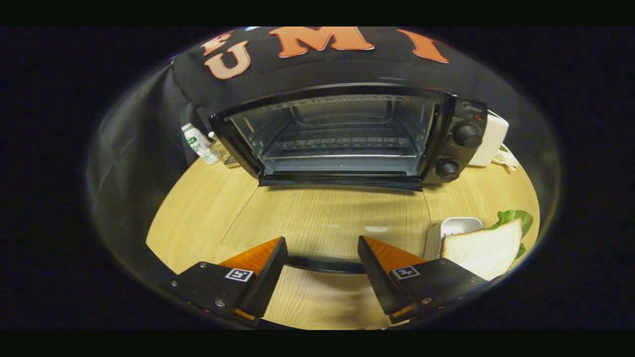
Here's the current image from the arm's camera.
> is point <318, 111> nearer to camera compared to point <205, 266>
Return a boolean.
False
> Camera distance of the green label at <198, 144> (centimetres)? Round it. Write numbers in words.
Forty-one centimetres
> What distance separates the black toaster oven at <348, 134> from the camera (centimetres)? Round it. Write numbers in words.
Thirty-three centimetres
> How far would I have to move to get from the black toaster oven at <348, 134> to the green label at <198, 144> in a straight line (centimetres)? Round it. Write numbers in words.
Forty-seven centimetres
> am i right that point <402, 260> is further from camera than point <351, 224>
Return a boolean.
False
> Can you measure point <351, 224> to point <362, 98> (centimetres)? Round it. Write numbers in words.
Nineteen centimetres
